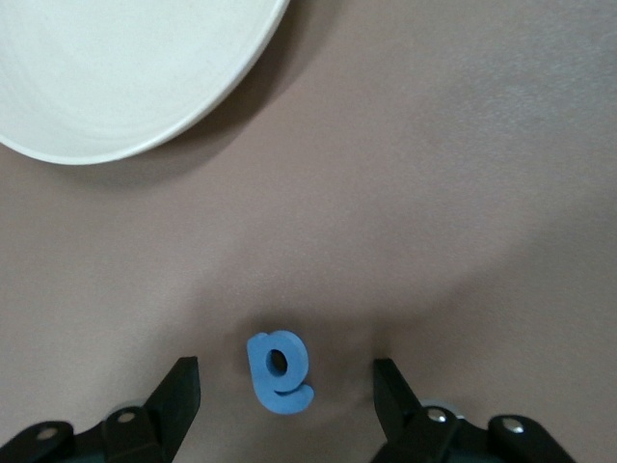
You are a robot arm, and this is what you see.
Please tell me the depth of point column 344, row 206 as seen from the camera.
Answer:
Point column 344, row 206 appears at a camera distance of 15.0 centimeters.
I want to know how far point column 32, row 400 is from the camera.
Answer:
Point column 32, row 400 lies at roughly 20.1 centimeters from the camera.
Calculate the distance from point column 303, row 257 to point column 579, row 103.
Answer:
The real-world distance between point column 303, row 257 and point column 579, row 103 is approximately 11.3 centimeters.
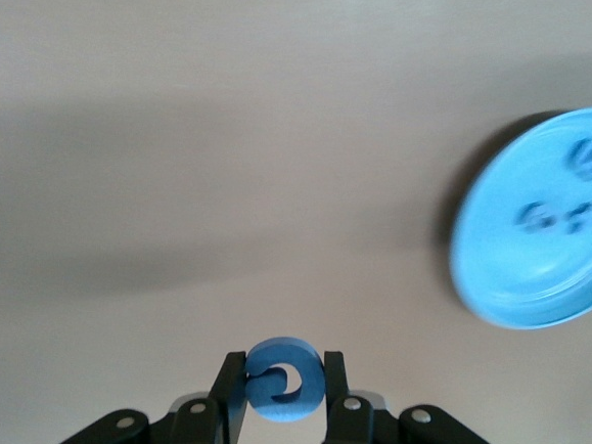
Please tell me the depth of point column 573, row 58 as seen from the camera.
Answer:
Point column 573, row 58 appears at a camera distance of 29.0 centimeters.
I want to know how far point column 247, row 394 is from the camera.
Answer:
Point column 247, row 394 lies at roughly 14.7 centimeters from the camera.
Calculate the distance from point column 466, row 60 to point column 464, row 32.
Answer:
The real-world distance between point column 466, row 60 and point column 464, row 32 is approximately 1.9 centimeters.
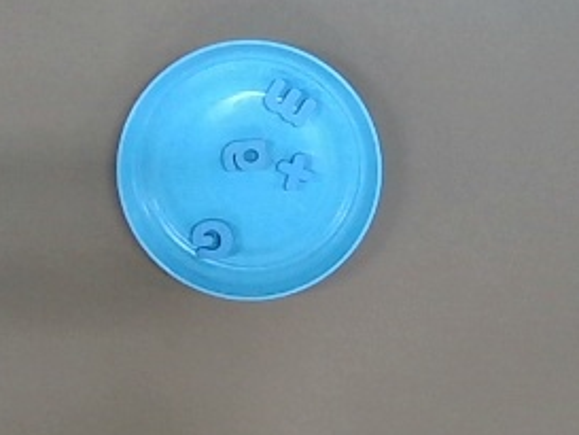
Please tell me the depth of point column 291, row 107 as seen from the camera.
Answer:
Point column 291, row 107 appears at a camera distance of 61.8 centimeters.
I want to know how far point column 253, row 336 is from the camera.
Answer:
Point column 253, row 336 lies at roughly 66.8 centimeters from the camera.
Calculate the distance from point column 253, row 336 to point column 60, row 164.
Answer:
The real-world distance between point column 253, row 336 and point column 60, row 164 is approximately 20.6 centimeters.
